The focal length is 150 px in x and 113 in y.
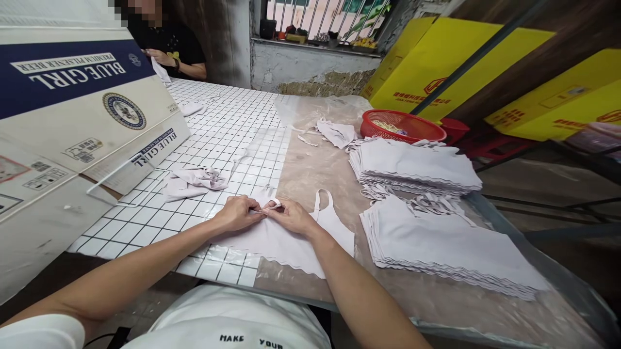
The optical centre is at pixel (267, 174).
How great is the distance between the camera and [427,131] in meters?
0.673

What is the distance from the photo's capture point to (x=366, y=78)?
1573 millimetres

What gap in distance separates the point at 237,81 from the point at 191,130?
63.73 inches

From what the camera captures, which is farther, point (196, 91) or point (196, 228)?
point (196, 91)

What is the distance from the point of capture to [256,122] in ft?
2.282

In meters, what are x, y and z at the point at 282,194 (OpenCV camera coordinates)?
(0.040, 0.071, 0.420)

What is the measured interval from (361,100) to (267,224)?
935 mm

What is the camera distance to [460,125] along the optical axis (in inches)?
56.32

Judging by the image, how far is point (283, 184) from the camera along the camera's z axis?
1.466 feet

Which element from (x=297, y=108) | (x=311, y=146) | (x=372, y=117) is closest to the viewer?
(x=311, y=146)

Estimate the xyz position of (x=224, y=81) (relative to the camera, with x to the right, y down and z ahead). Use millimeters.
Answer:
(-492, -1393, 1736)

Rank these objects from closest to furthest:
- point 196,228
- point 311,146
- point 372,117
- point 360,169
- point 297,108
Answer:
point 196,228 < point 360,169 < point 311,146 < point 372,117 < point 297,108

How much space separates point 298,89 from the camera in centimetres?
174.5

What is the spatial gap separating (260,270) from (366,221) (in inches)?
10.81

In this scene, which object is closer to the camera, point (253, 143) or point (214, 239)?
point (214, 239)

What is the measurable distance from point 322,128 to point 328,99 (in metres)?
0.430

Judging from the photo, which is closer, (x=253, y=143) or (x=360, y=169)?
(x=360, y=169)

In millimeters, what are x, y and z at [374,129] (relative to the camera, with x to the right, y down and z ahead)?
(431, -245, 631)

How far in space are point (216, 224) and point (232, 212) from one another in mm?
40

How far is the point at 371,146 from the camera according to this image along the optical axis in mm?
474

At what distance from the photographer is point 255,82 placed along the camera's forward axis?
177.7 cm

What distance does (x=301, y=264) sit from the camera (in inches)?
11.78

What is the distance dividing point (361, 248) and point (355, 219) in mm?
81
